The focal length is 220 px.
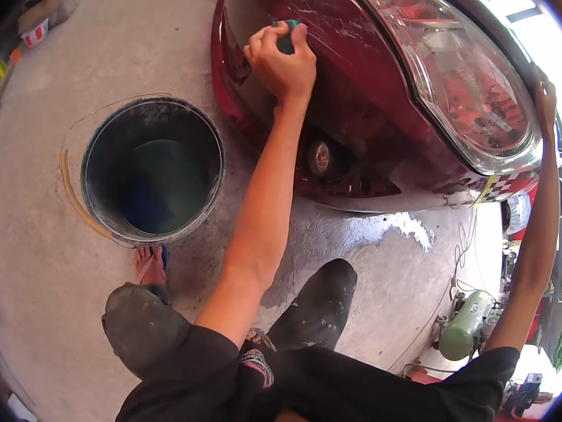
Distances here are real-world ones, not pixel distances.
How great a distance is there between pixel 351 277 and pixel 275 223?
39.9 centimetres

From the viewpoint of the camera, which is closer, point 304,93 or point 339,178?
point 304,93

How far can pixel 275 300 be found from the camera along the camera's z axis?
78.4 centimetres

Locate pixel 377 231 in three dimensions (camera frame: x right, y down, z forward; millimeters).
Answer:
(521, 106, 1084)

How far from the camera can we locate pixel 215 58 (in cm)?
55.2

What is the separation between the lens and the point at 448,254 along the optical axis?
1.66m

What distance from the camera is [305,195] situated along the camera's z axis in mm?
578

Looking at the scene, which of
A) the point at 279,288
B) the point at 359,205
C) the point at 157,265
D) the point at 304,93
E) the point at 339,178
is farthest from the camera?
the point at 359,205

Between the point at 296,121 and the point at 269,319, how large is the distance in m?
0.73

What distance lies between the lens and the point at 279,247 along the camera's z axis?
316 mm

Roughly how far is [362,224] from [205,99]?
0.91m

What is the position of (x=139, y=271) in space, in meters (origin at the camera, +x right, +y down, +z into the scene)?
(-0.436, 0.185, 0.545)

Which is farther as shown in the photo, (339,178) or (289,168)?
(339,178)

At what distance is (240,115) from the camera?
0.53 m

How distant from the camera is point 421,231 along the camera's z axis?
1344mm

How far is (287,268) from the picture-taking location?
2.707 ft

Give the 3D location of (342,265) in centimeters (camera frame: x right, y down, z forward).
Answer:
(18.2, 16.1, 61.1)

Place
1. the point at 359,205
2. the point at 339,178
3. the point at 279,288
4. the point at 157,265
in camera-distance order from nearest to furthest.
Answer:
1. the point at 339,178
2. the point at 157,265
3. the point at 279,288
4. the point at 359,205

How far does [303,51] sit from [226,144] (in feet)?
1.87

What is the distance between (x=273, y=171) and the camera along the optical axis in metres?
0.28

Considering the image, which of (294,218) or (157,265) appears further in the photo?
(294,218)

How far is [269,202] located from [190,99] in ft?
2.19

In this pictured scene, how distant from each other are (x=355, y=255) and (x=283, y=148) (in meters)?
0.84
